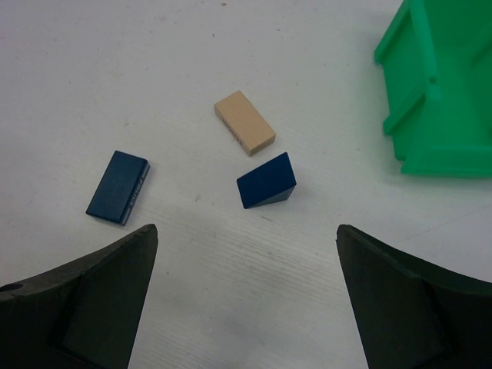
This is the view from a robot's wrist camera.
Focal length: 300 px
A tray lid slides in from the camera's right side. Which is hidden first: the flat blue block at x=118, y=187 or the dark blue wedge?
the dark blue wedge
If the dark blue wedge tows the flat blue block at x=118, y=187 behind it, which way is the pair heading in the image, right or left?
right
